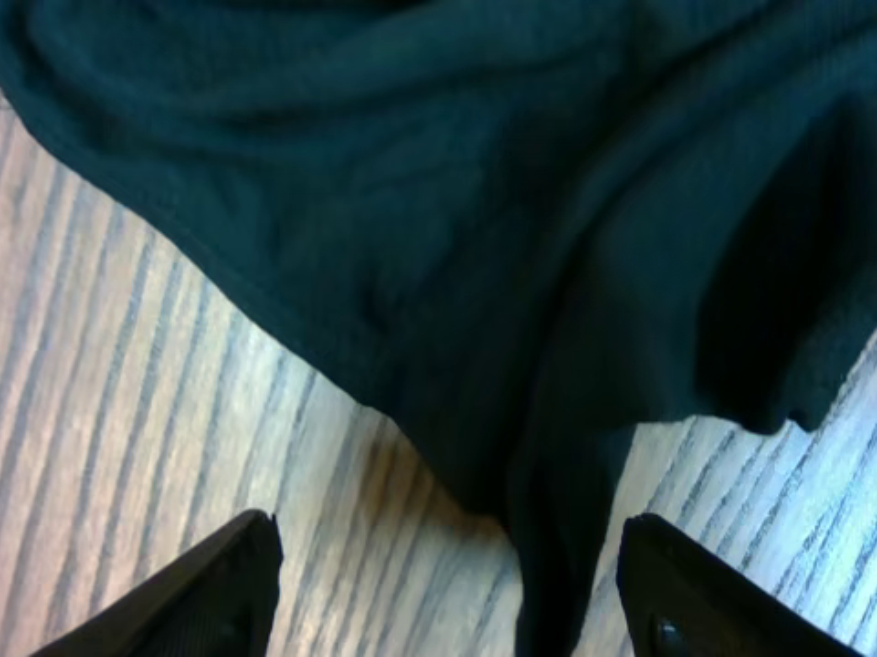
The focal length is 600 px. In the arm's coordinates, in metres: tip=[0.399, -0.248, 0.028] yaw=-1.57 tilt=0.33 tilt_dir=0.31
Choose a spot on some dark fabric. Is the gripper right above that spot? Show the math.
Dark fabric: pixel (576, 216)
Where the gripper would land: (464, 470)
Error right in the picture ~ 0.022 m
Error up in the picture ~ 0.054 m
Picture right, in the arm's axes = (cos(yaw), sin(yaw)) = (cos(-1.57), sin(-1.57)) = (0.001, -1.000)
Picture up, in the arm's axes = (-sin(yaw), cos(yaw)) = (1.000, 0.001)
Move = error right * picture right + error up * picture up = 0.022 * (0.001, -1.000) + 0.054 * (1.000, 0.001) = (0.054, -0.022) m
Goal = tip + move = (0.399, -0.248) + (0.054, -0.022) = (0.453, -0.270) m
Length of the move = sqrt(0.054**2 + (-0.022)**2) = 0.058 m
Lined up (within 0.02 m)? 0.058 >= 0.02, so no
